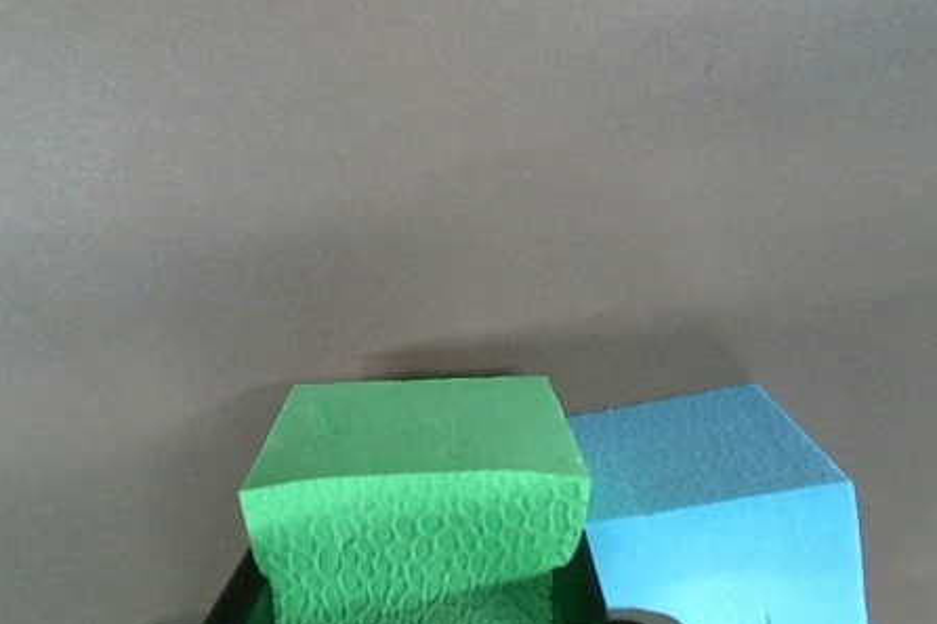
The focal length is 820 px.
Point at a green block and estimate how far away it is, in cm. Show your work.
Pixel: (414, 509)
Opposite edges: (265, 574), (549, 574)
Size in pixels = 549 − 265 = 284 px
Actual size ≈ 4.8 cm
Depth = focal length × actual size ÷ size in pixels = 820 × 4.8 ÷ 284 = 13.9 cm
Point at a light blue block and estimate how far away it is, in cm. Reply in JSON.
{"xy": [723, 528], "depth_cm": 15.8}
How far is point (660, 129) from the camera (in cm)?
20.4
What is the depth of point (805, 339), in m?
0.214
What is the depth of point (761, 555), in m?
0.159
